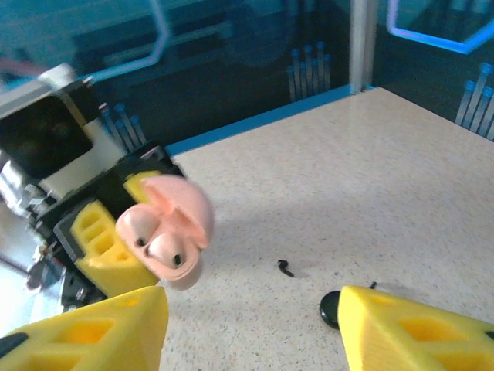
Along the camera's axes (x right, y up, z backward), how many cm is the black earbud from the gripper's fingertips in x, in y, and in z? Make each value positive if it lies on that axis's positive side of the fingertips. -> [5.5, -8.4, -36.0]
